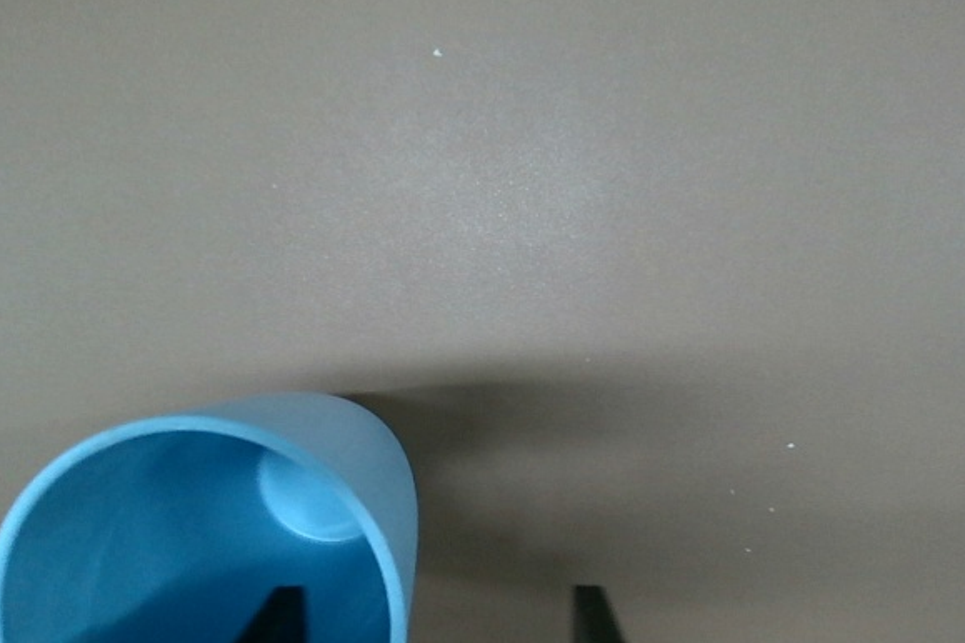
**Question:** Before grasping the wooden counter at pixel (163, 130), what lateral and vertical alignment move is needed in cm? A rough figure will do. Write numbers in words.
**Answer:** not in view

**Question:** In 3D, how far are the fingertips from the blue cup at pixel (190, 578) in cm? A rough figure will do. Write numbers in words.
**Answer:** seven centimetres

